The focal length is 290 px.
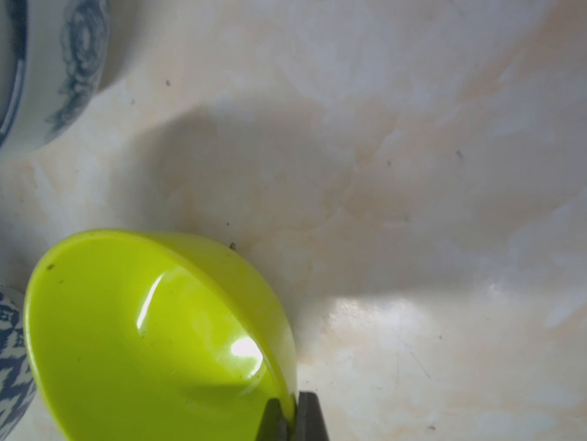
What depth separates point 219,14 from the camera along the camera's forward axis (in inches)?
4.16

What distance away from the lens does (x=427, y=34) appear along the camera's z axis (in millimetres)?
92

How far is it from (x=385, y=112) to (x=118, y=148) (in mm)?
117

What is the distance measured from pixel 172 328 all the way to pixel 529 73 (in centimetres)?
16.2

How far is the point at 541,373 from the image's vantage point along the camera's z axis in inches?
4.29

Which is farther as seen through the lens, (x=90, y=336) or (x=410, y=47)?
(x=90, y=336)

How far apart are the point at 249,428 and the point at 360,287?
0.251 ft

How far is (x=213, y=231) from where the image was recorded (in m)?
0.131

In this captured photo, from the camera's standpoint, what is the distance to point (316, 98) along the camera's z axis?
4.11 inches

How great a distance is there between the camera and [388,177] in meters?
0.105

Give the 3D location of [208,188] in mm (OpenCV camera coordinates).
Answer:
(-37, -12, 126)

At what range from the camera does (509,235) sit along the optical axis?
0.328 feet

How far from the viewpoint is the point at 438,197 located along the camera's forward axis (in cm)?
10.3

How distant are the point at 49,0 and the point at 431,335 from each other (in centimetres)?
15.5

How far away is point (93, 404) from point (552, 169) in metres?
0.192

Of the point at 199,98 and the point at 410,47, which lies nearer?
the point at 410,47

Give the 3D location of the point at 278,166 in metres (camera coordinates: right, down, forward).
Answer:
(-0.006, -0.019, 0.115)

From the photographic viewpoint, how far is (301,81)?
104 millimetres

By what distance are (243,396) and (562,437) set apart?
128 millimetres

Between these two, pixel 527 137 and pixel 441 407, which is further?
pixel 441 407

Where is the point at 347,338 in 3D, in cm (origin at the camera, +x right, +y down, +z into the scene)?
(2.3, 4.8, 12.7)
